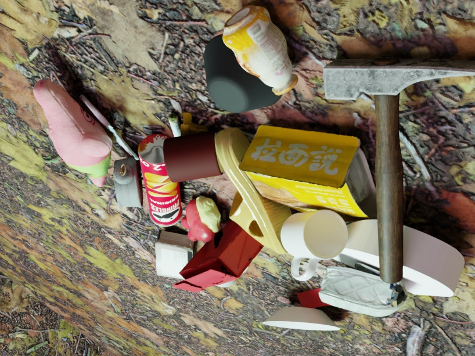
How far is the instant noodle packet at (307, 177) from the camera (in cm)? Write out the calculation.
Opposite edges: (239, 166), (374, 185)
Physical size ≈ 20.9 cm
Size in the image = √((374 - 239)² + (185 - 166)²) = 136 px
Focal length ≈ 530 px
Distance = focal length × physical size / size in the image = 530 × 20.9 / 136 = 81.4 cm
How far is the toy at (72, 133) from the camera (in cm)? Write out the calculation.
Opposite edges: (33, 91), (108, 167)
Physical size ≈ 19.6 cm
Size in the image = √((108 - 33)² + (167 - 91)²) = 107 px
Distance = focal length × physical size / size in the image = 530 × 19.6 / 107 = 97.1 cm
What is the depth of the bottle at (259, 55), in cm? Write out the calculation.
Opposite edges: (235, 13), (290, 90)
Physical size ≈ 11.5 cm
Size in the image = √((290 - 235)² + (90 - 13)²) = 95 px
Distance = focal length × physical size / size in the image = 530 × 11.5 / 95 = 64.2 cm
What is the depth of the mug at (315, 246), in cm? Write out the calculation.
Opposite edges: (307, 211), (307, 280)
Physical size ≈ 10.6 cm
Size in the image = 280 - 211 = 69 px
Distance = focal length × physical size / size in the image = 530 × 10.6 / 69 = 81.4 cm
